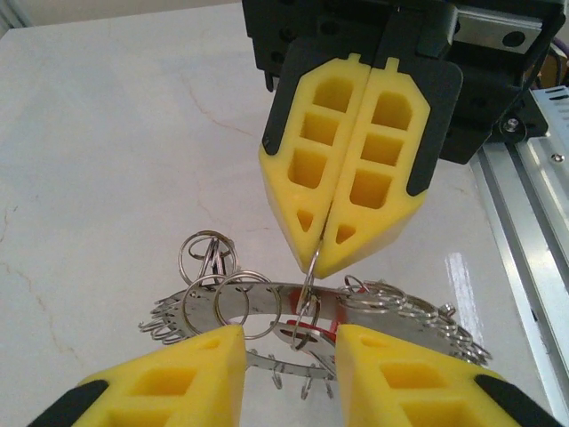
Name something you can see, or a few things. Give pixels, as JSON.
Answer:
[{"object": "keyring", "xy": [308, 286]}]

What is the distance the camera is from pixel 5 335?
0.970 ft

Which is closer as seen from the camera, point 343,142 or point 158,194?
point 343,142

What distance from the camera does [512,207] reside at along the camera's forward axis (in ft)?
0.987

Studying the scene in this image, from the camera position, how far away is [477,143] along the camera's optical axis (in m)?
0.142

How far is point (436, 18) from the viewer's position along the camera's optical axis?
0.102 metres

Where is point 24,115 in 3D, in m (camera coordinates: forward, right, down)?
(0.474, -0.357, -0.134)

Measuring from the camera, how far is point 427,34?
101 mm

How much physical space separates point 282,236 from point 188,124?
19.9cm

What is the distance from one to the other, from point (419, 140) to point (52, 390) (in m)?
0.315

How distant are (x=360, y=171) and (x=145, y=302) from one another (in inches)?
10.12

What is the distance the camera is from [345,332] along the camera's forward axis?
0.084 m

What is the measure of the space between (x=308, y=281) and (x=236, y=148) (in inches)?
11.83

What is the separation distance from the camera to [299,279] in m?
0.290

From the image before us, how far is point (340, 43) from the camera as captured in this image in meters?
0.106

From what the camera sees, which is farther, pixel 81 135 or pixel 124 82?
pixel 124 82

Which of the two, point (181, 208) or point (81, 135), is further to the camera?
point (81, 135)

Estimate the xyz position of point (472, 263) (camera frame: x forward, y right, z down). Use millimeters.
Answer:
(278, 150, 41)
